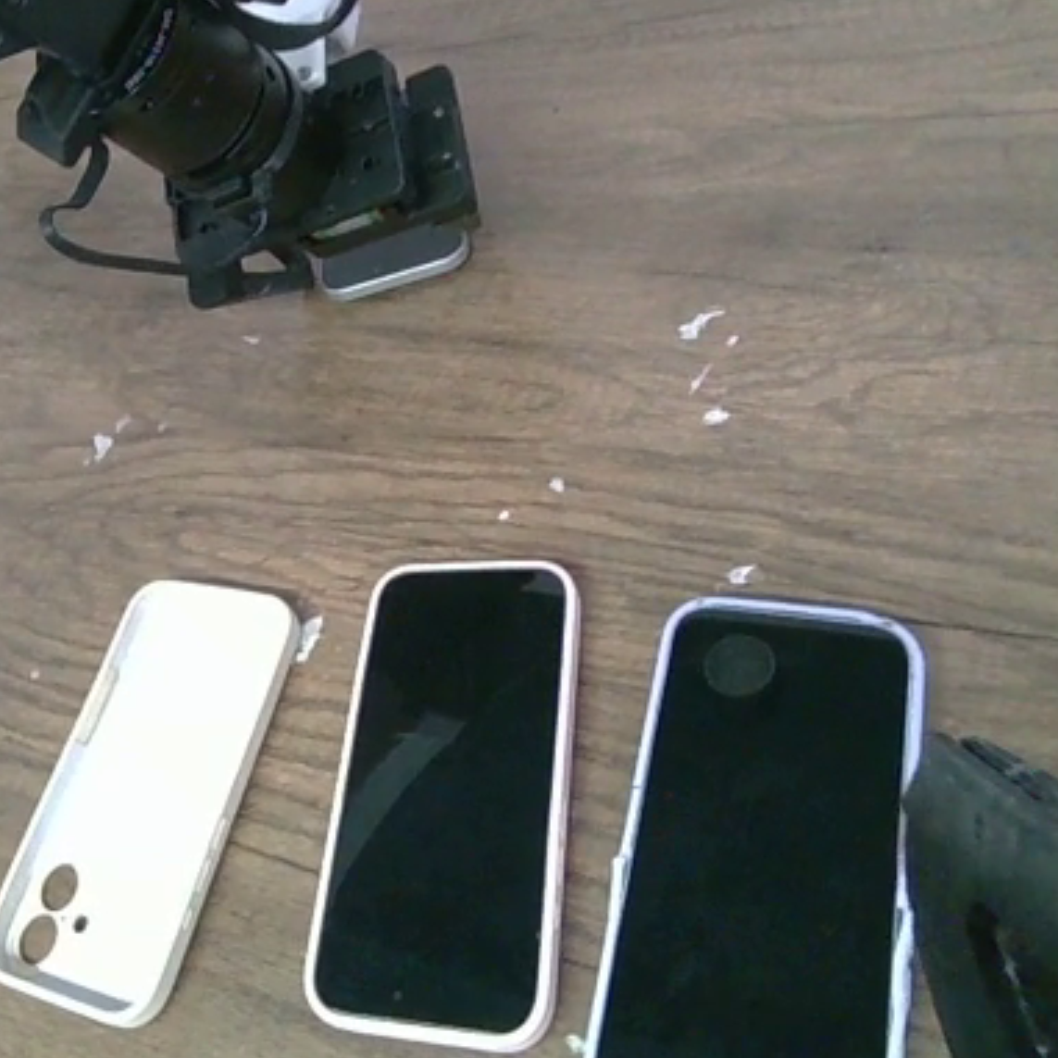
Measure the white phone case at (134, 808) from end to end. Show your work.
True size ~ 15.3 cm
Endpoints: (61, 1004), (217, 588)
Size in pixels = sqrt((217 - 61)**2 + (1004 - 588)**2) = 444 px
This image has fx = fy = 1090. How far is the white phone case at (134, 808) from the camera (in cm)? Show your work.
Depth = focal length * true size / size in pixels = 1090 * 15.3 / 444 = 37.6 cm
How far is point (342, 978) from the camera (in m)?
0.320
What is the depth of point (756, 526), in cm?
37.0
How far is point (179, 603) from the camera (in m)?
0.437
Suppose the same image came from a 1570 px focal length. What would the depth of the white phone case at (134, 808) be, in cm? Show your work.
Depth = focal length * true size / size in pixels = 1570 * 15.3 / 444 = 54.1 cm
